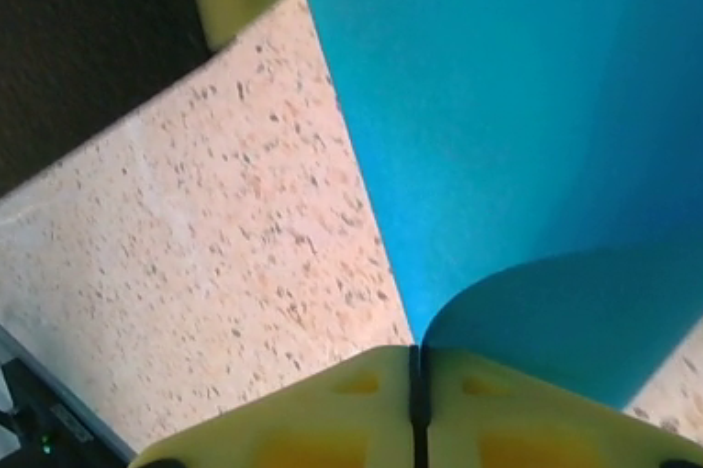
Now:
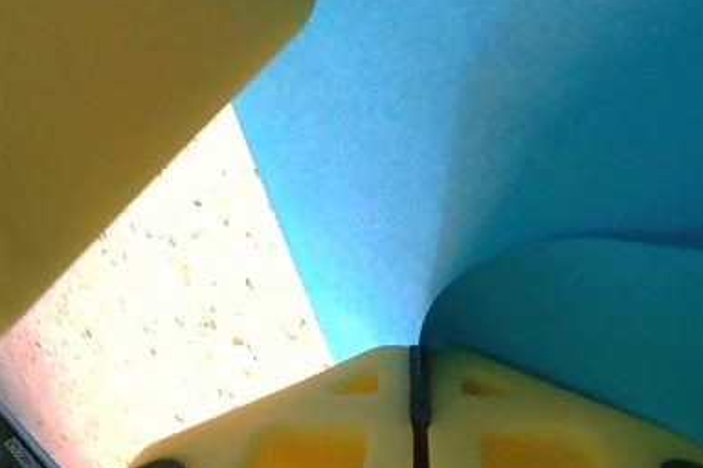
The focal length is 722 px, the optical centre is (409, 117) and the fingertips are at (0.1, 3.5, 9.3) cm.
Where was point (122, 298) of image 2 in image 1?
[192, 224]
